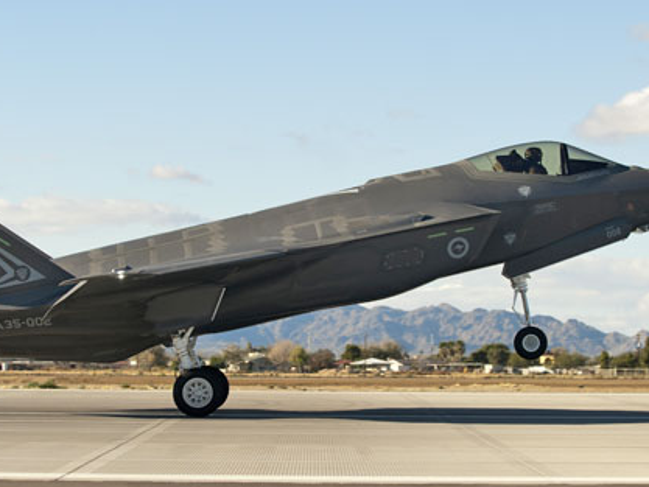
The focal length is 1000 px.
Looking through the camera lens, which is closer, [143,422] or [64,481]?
[64,481]

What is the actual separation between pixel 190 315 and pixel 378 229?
3.84 meters

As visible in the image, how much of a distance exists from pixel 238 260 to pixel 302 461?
6.46 meters

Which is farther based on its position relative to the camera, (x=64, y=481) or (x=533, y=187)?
(x=533, y=187)

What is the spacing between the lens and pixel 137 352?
19.5 metres

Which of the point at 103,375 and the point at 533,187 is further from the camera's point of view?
the point at 103,375

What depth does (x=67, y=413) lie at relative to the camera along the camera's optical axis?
774 inches

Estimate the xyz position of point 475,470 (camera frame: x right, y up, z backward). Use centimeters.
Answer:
(173, -260, -1140)

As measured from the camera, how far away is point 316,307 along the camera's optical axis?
1876 cm

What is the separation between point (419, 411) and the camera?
2055cm

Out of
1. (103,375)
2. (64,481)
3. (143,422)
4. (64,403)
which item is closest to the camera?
(64,481)

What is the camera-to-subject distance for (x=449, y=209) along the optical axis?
61.3ft

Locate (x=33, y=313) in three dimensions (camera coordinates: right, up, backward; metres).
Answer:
(-5.53, -1.33, -18.89)

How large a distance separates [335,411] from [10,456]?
9465mm

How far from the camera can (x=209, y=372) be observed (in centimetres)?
1861

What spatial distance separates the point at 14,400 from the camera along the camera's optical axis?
2348 cm

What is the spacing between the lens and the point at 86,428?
1618 centimetres

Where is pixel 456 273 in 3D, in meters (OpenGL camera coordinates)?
(2.51, -0.56, -18.90)

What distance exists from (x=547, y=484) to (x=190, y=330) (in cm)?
957

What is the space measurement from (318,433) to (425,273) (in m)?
4.33

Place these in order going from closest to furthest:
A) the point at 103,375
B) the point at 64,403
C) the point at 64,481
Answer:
the point at 64,481, the point at 64,403, the point at 103,375

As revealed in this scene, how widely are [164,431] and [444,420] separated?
17.3 ft

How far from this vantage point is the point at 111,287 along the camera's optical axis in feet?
59.1
